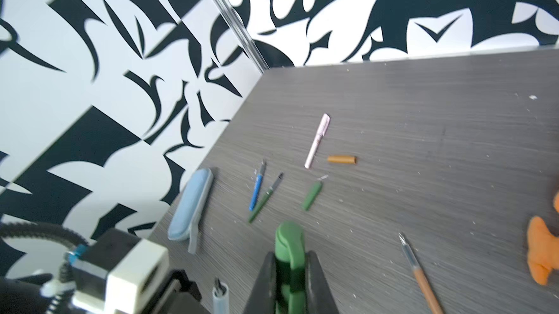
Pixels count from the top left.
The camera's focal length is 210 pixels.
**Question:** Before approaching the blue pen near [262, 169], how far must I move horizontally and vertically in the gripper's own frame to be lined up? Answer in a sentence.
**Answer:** In the gripper's own frame, pointing the fingers straight at the blue pen near [262, 169] calls for a shift of 6.3 cm to the left and 21.0 cm down.

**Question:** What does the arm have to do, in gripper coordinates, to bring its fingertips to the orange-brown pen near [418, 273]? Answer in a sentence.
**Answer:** It's 16.9 cm to the right, 18.0 cm down and 11.0 cm forward.

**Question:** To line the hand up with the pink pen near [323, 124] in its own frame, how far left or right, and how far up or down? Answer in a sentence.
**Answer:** The sideways and vertical offset from the gripper's axis to the pink pen near [323, 124] is 8.5 cm to the right and 10.8 cm down.

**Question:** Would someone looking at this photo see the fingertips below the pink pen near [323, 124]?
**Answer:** Yes.

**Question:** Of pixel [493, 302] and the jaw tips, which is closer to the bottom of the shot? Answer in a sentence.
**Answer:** Pixel [493, 302] is closer to the bottom edge than the jaw tips.

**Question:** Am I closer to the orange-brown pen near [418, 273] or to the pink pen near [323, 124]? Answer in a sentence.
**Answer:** Closer one's the orange-brown pen.

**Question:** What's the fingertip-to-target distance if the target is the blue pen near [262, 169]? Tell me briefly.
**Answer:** About 44.1 cm straight-line.

